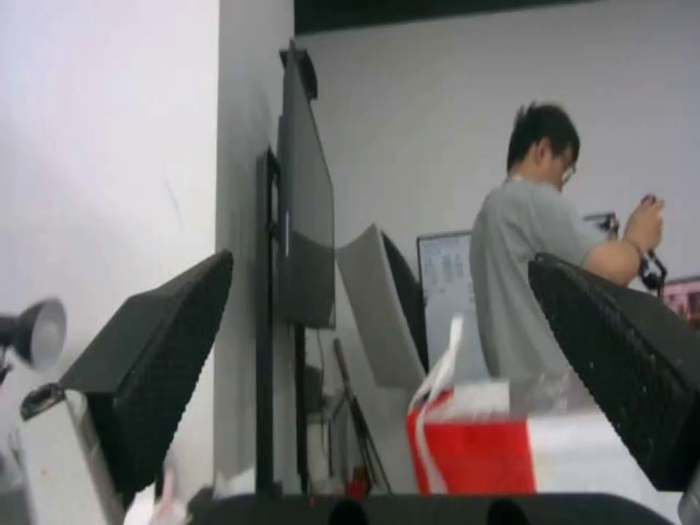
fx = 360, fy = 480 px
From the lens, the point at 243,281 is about one thousand eighty-six millimetres away.
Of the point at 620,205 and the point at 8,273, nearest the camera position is the point at 8,273.
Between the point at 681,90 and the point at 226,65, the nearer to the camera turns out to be the point at 226,65.
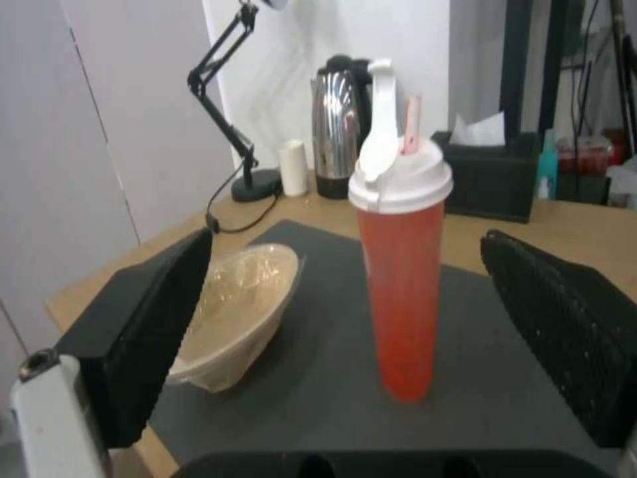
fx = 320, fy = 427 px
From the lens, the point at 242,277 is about four hundred seventy millimetres away.
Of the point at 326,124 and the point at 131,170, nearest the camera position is the point at 326,124.
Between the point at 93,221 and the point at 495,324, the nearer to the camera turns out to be the point at 495,324.
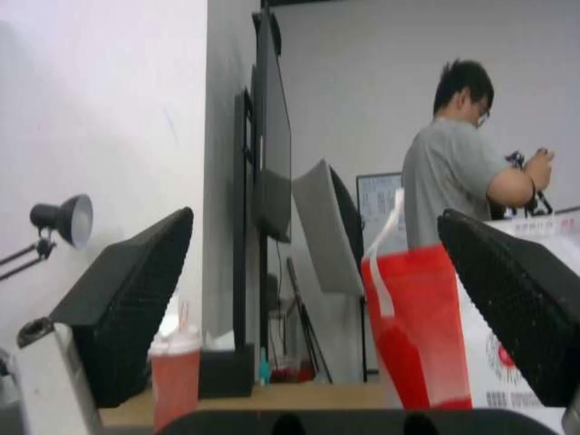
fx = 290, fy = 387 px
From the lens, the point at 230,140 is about one thousand two hundred thirty-nine millimetres away.
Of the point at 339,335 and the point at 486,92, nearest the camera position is the point at 486,92.
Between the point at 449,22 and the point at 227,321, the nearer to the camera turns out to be the point at 227,321.
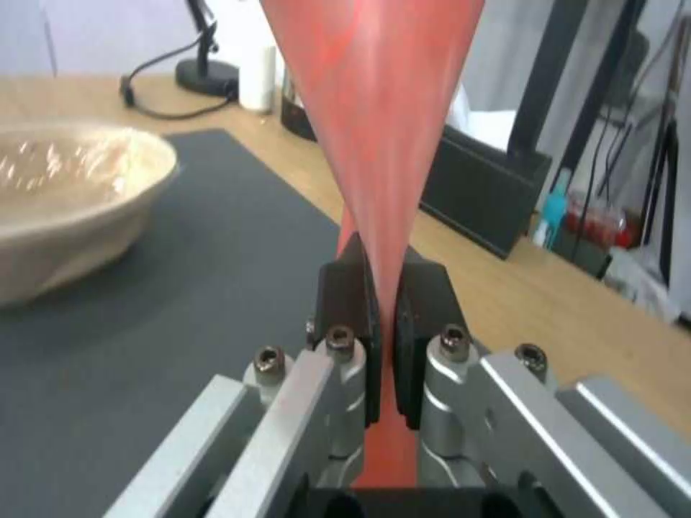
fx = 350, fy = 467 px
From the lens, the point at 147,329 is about two hundred seventy-nine millimetres away.
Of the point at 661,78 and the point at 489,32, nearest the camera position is the point at 489,32.
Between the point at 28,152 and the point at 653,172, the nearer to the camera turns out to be the point at 28,152.
